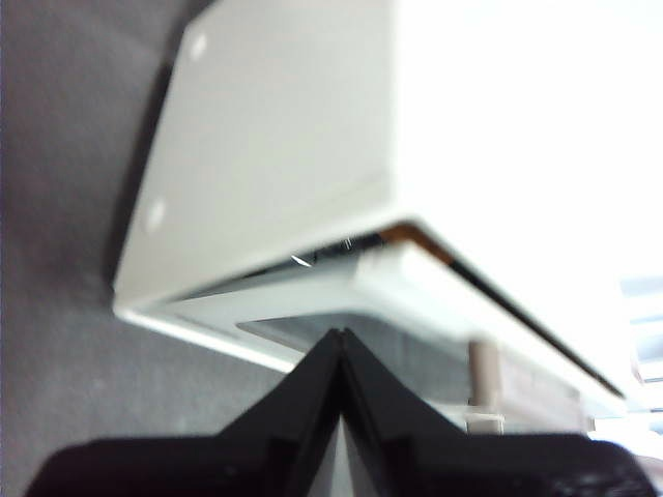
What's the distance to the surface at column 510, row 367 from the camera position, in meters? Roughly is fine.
0.21 m.
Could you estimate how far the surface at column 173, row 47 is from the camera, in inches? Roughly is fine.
14 in.
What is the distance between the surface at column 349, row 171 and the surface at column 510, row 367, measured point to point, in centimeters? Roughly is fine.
12 cm.
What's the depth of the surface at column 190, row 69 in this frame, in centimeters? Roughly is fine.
29 cm.
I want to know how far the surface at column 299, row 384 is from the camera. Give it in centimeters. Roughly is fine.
10 cm.
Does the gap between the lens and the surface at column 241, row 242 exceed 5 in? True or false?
True.
